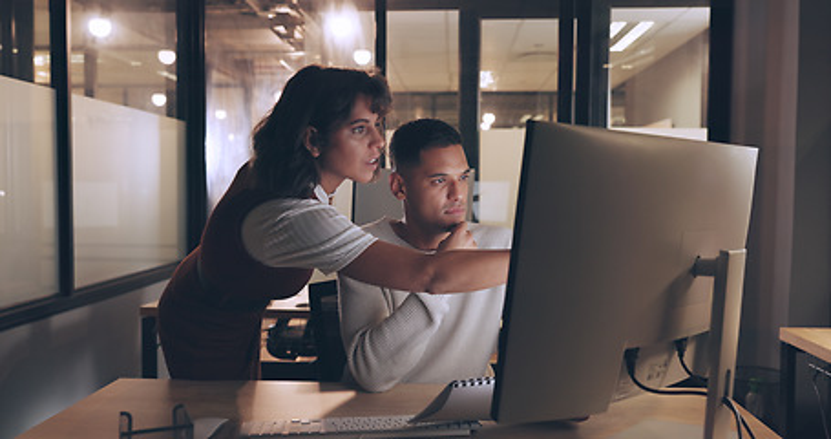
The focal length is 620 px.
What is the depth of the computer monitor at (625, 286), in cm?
68.7
